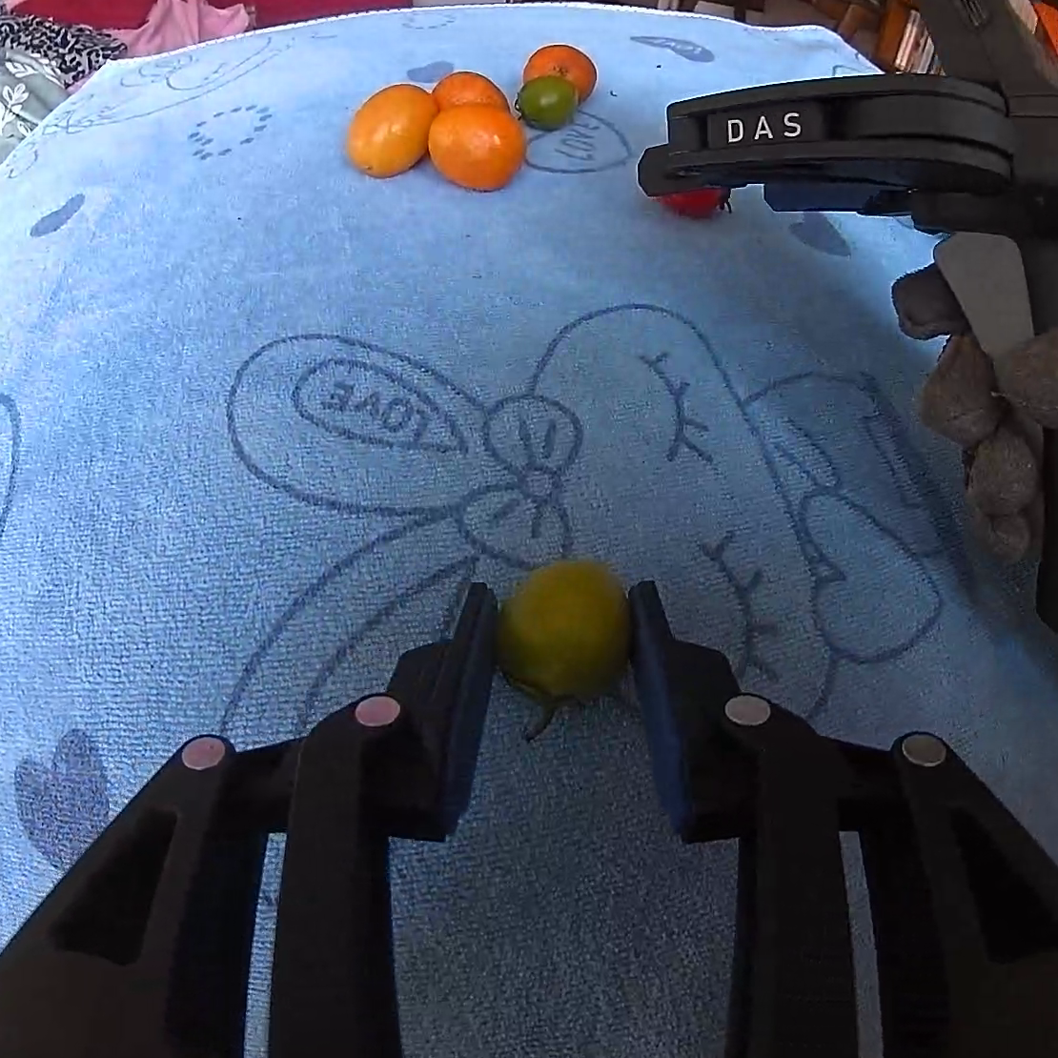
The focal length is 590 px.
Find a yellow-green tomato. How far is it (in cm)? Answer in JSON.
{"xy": [562, 640], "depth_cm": 10.5}
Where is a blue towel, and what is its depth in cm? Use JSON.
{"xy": [187, 394], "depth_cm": 15.0}
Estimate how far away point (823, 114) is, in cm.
10.7
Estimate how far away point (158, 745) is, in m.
0.095
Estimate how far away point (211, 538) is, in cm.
12.6
